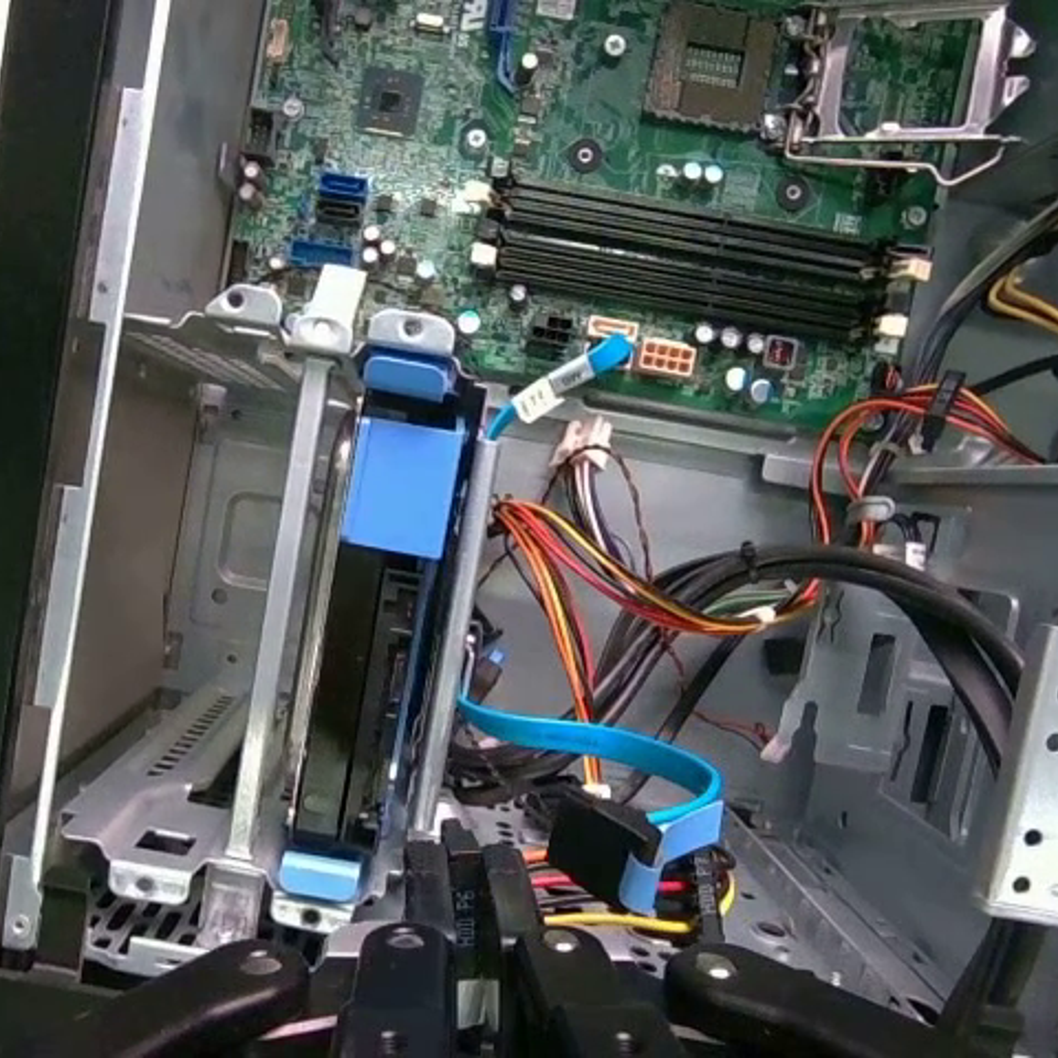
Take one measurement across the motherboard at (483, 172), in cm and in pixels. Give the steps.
True span ≈ 24.5 cm
Edge pixels: (244, 140), (925, 233)
Apparent span = √((925 - 244)² + (233 - 140)²) = 687 px
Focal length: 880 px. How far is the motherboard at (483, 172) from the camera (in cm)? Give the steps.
Distance from the camera = focal length × true span / apparent span = 880 × 24.5 / 687 = 31.4 cm
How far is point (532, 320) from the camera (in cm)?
31.0
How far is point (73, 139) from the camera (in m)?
0.160
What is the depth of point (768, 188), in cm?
30.9
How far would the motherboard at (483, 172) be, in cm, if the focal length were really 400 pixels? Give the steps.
Distance from the camera = focal length × true span / apparent span = 400 × 24.5 / 687 = 14.3 cm
